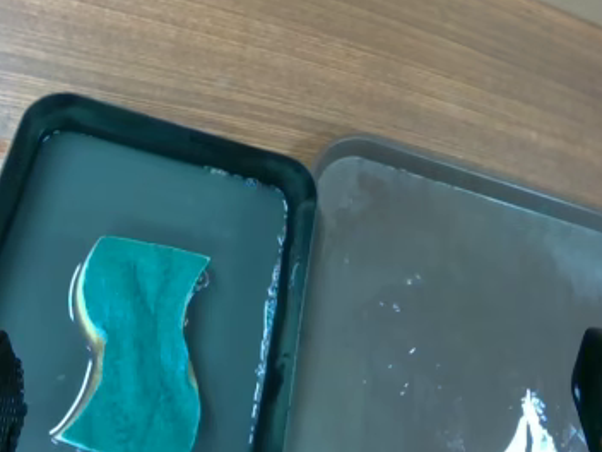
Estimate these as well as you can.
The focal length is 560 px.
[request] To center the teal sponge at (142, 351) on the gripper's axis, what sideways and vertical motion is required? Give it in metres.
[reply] It's 0.085 m left and 0.154 m down.
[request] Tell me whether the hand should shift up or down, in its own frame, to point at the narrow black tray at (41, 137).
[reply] Move down.
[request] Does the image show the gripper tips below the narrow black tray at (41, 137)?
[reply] Yes.
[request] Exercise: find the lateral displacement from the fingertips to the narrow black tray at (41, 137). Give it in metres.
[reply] Probably 0.162 m left.
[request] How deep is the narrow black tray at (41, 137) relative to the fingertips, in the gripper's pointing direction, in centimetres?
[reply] Around 25.0 cm to go.
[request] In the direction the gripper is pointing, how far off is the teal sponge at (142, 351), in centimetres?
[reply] I'd say 15.7 cm.
